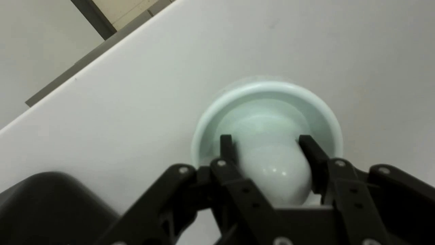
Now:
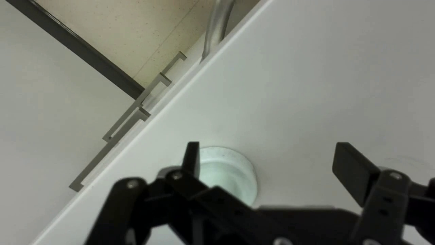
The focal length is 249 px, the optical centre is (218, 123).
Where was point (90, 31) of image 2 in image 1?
out of view
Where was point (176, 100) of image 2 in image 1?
out of view
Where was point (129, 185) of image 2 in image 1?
on the gripper
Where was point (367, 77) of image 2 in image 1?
out of view
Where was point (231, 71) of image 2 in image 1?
out of view
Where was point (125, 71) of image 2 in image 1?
[107, 16]
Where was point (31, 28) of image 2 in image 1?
out of view
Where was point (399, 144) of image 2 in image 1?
out of view
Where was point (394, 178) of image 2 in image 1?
on the gripper
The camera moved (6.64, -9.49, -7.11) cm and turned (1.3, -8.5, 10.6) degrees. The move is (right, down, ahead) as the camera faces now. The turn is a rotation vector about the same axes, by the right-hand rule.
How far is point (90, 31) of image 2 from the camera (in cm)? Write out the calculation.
In image 1: out of view, so can't triangulate
Depth ≈ 104.0 cm
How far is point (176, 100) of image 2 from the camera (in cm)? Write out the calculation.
In image 1: out of view, so can't triangulate
Depth ≈ 25.8 cm
